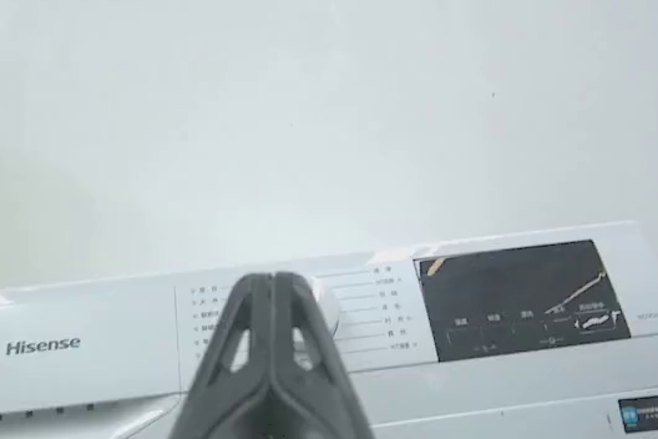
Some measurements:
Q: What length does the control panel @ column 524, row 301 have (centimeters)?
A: Approximately 15 centimeters
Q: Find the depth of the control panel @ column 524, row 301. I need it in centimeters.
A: Approximately 47 centimeters
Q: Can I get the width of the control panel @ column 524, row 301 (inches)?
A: Approximately 3 inches
